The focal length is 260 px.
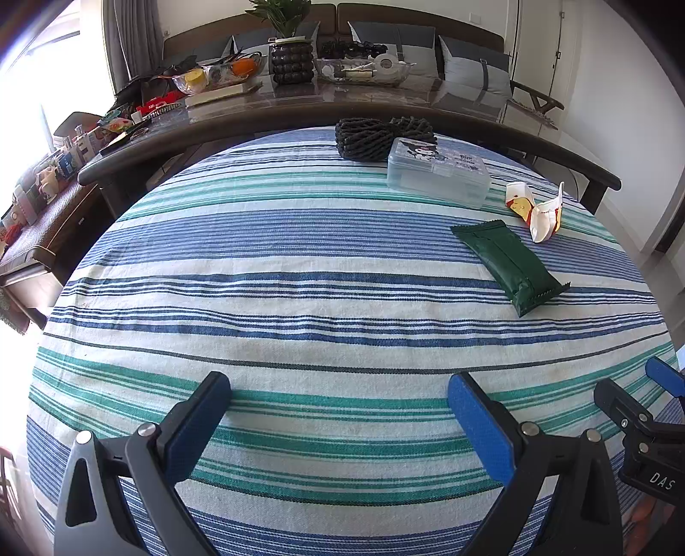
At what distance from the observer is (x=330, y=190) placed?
0.205 metres

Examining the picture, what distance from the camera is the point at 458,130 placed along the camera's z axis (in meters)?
0.323

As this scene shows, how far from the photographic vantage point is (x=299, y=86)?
42.9cm

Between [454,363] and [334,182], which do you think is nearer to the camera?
[454,363]

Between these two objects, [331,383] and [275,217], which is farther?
[275,217]

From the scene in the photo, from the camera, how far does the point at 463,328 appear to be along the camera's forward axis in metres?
0.128

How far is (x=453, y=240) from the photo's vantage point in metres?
0.170

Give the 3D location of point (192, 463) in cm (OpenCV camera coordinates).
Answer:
(-4.9, 5.7, 6.6)

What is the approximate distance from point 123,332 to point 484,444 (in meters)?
0.196

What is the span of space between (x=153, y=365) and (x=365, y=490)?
121 mm

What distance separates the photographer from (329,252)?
0.161m

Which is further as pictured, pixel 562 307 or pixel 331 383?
pixel 562 307

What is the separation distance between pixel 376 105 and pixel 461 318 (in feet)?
1.119

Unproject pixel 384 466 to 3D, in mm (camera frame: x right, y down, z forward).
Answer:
(19, 70, 90)

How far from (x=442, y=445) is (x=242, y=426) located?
8.7 cm

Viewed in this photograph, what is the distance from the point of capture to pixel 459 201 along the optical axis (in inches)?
7.73

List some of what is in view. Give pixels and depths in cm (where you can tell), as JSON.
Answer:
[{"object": "dark woven basket", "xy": [372, 137], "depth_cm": 20.6}, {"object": "long dark table", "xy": [299, 107], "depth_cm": 30.6}, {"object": "clear plastic lidded box", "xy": [436, 170]}, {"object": "striped cloth", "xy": [278, 265], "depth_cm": 15.4}, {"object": "dark green snack wrapper", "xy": [509, 265], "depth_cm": 14.2}]

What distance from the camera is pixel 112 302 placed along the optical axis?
0.450ft
